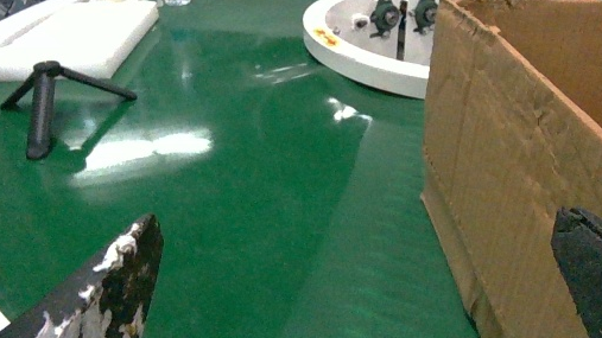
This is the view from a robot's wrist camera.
[request] The box located at (500, 134) is how far from the camera? Answer in cm. Roughly is fine. Say it as you would aloud.
[reply] Twenty-seven centimetres.
[request] How far left or right of the fingertips is the box located at (500, 134)? Answer in cm. Roughly is fine. Say it as you would aloud.
[reply] Right: nine centimetres.
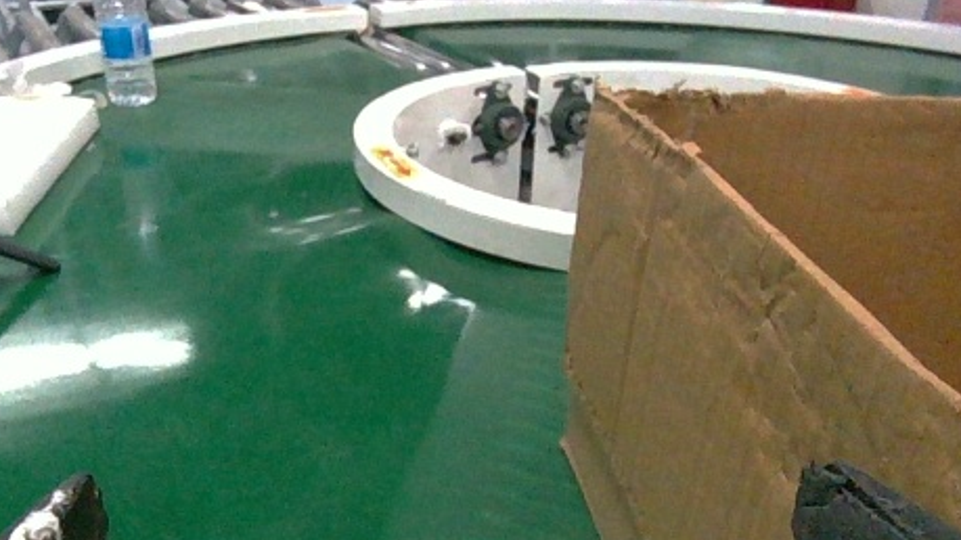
[request] The belt is how far from the camera? Answer in cm. Roughly is fine. Say it as you would aloud.
[reply] Fifty-one centimetres.
[request] How far left or right of the fingertips is the belt? Answer in cm. Roughly is fine. Say it as you would aloud.
[reply] Left: ten centimetres.
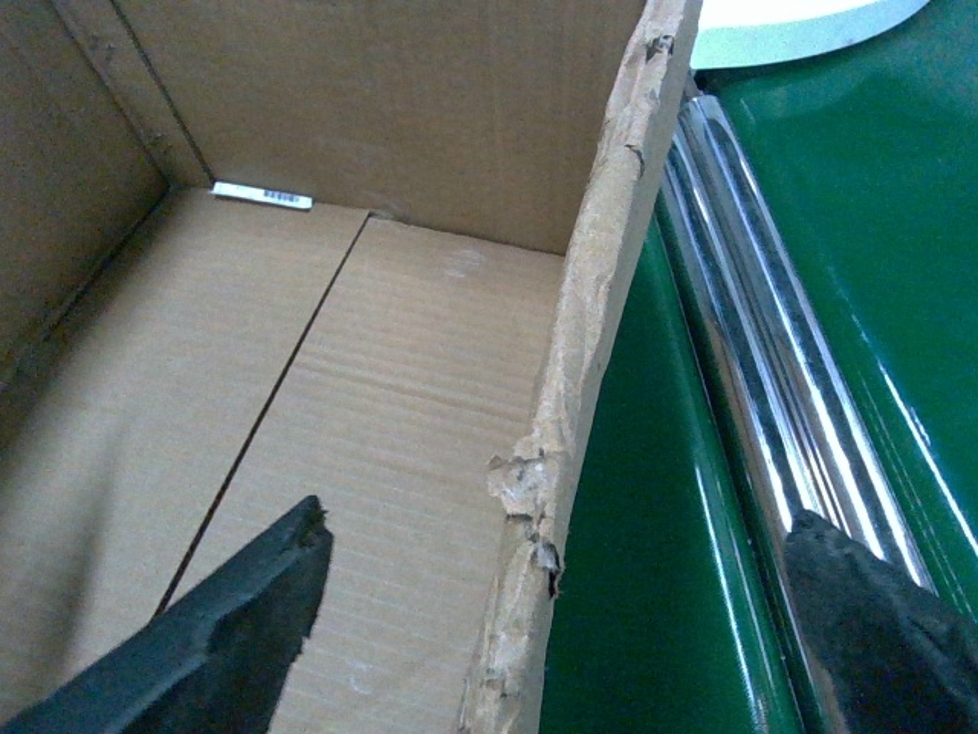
[request] The shiny metal rail located at (749, 352) is how far from the camera? Answer in cm. Roughly is fine. Say it as you would aloud.
[reply] Thirty-three centimetres.
[request] How far left or right of the fingertips is the shiny metal rail located at (749, 352)? Answer in cm. Roughly is fine. Say it as you would aloud.
[reply] Right: twelve centimetres.
